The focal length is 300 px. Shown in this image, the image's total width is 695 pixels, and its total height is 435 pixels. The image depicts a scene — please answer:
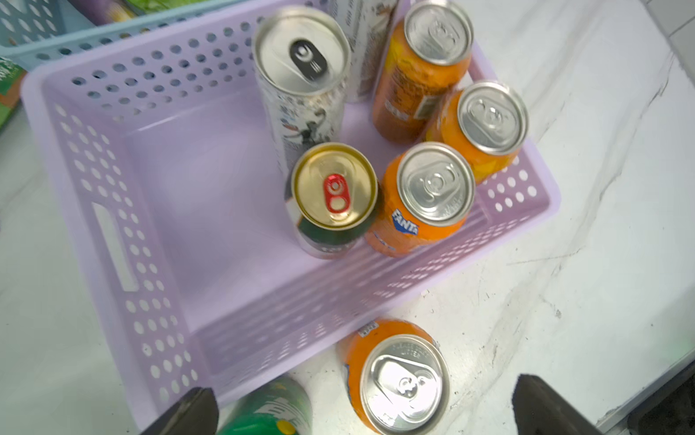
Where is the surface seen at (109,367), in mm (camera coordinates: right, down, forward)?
(-200, 118, 244)

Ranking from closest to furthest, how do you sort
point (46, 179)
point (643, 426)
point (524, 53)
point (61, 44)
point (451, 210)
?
point (451, 210), point (61, 44), point (46, 179), point (643, 426), point (524, 53)

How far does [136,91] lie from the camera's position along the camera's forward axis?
0.25 metres

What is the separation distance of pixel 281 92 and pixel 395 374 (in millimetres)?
159

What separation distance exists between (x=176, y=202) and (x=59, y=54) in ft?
0.42

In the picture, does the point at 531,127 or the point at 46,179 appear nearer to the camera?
the point at 46,179

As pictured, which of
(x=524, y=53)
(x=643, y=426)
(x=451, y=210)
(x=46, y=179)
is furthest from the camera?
(x=524, y=53)

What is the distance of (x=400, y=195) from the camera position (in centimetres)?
18.8

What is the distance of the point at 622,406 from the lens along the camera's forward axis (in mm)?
301

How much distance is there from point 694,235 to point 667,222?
3.7 centimetres

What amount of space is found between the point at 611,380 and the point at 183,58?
1.619 feet

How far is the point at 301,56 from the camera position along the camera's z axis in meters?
0.17

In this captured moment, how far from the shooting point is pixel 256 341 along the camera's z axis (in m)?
0.26

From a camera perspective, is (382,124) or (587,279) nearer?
(382,124)

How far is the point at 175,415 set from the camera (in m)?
0.07

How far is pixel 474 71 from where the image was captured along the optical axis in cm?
25.4

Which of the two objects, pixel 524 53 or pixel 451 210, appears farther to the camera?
pixel 524 53

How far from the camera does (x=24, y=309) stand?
24.4cm

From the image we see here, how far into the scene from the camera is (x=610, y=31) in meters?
0.39

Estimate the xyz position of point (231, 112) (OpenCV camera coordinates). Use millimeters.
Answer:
(-114, -96, 296)

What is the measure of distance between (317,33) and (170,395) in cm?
23.4

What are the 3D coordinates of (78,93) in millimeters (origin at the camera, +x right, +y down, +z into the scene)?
(-208, -90, 231)

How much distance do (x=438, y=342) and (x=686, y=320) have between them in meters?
0.29
